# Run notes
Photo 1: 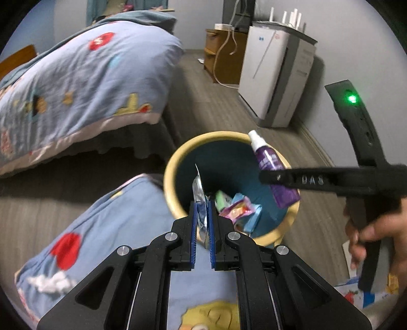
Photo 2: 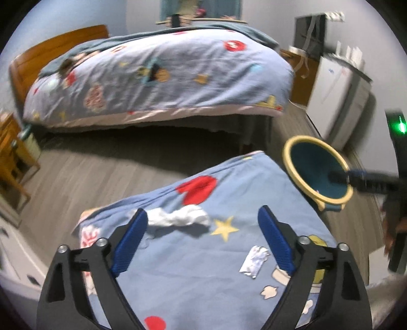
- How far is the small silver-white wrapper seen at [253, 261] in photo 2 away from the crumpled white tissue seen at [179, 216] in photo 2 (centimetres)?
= 16.2
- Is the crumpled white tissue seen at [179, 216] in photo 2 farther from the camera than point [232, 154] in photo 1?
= No.
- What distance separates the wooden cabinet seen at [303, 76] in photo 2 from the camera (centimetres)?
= 102.2
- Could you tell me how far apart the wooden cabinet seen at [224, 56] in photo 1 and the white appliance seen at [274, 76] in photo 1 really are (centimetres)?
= 63.6
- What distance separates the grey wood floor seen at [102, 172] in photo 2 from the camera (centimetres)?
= 66.6
